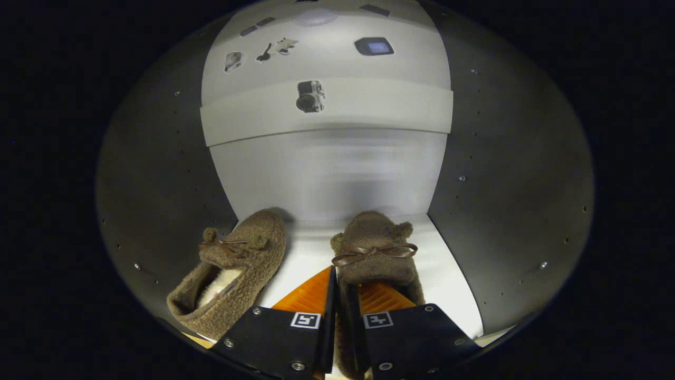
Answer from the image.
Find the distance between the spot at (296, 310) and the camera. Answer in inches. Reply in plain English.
Along the camera's viewing axis, the spot at (296, 310) is 3.0 in out.
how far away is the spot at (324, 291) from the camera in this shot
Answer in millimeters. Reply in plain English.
The camera sees the spot at (324, 291) at a depth of 101 mm.
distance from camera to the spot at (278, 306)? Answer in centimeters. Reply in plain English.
From the lens, the spot at (278, 306) is about 7.8 cm away.
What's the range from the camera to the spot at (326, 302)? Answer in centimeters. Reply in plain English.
The spot at (326, 302) is at a depth of 8.6 cm.
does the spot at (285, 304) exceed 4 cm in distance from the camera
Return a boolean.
True
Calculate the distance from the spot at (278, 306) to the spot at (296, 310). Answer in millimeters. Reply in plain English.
The spot at (296, 310) lies at a distance from the spot at (278, 306) of about 12 mm.
